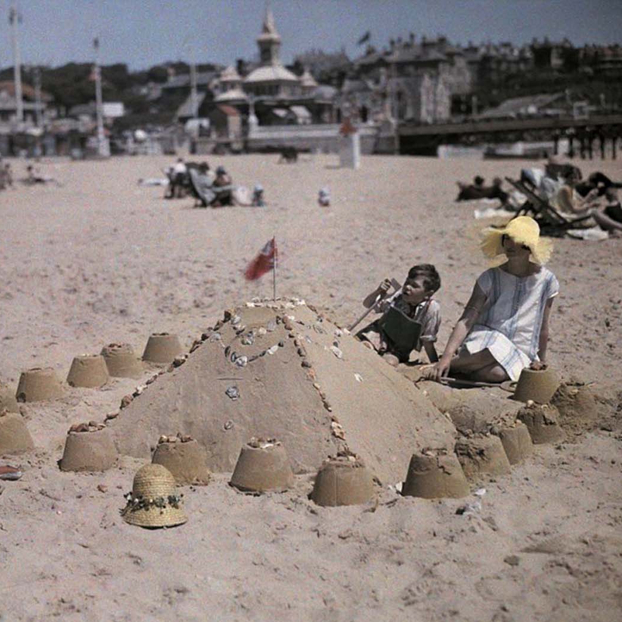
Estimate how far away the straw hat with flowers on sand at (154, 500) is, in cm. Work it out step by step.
Edge pixels: (121, 513), (186, 513)
True size ≈ 28.2 cm
Apparent size = 186 − 121 = 65 px
Focal length ≈ 1020 px
Distance from the camera = focal length × true size ÷ apparent size = 1020 × 28.2 ÷ 65 = 442.5 cm
